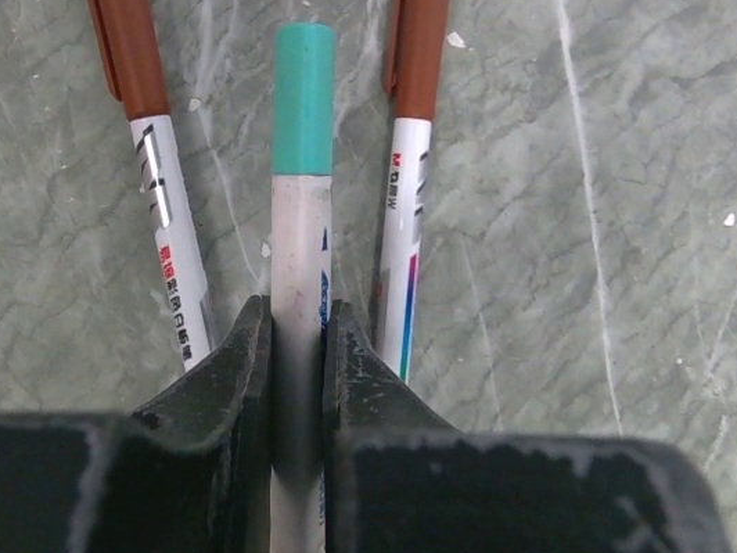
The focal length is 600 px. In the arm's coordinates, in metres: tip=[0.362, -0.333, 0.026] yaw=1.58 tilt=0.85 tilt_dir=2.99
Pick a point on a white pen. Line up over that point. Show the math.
White pen: pixel (301, 132)
Going straight down, the gripper lands at: (301, 300)
Offset right in the picture ≈ -0.008 m
Offset up in the picture ≈ 0.040 m
Picture right, in the arm's axes = (cos(yaw), sin(yaw)) = (cos(1.58), sin(1.58)) = (-0.009, 1.000)
Picture up, in the arm's axes = (-sin(yaw), cos(yaw)) = (-1.000, -0.009)
Move = offset right × picture right + offset up × picture up = -0.008 × (-0.009, 1.000) + 0.040 × (-1.000, -0.009) = (-0.040, -0.008) m
Target = tip + move = (0.362, -0.333) + (-0.040, -0.008) = (0.322, -0.341) m
Distance to move = √((-0.040)² + (-0.008)²) = 0.041 m
Already lined up (within 0.02 m)? 0.041 ≥ 0.02, so no
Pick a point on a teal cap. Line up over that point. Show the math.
Teal cap: pixel (305, 42)
Going straight down, the gripper lands at: (301, 300)
Offset right in the picture ≈ -0.006 m
Offset up in the picture ≈ 0.057 m
Picture right, in the arm's axes = (cos(yaw), sin(yaw)) = (cos(1.58), sin(1.58)) = (-0.009, 1.000)
Picture up, in the arm's axes = (-sin(yaw), cos(yaw)) = (-1.000, -0.009)
Move = offset right × picture right + offset up × picture up = -0.006 × (-0.009, 1.000) + 0.057 × (-1.000, -0.009) = (-0.057, -0.007) m
Target = tip + move = (0.362, -0.333) + (-0.057, -0.007) = (0.305, -0.340) m
Distance to move = √((-0.057)² + (-0.007)²) = 0.057 m
Already lined up (within 0.02 m)? 0.057 ≥ 0.02, so no
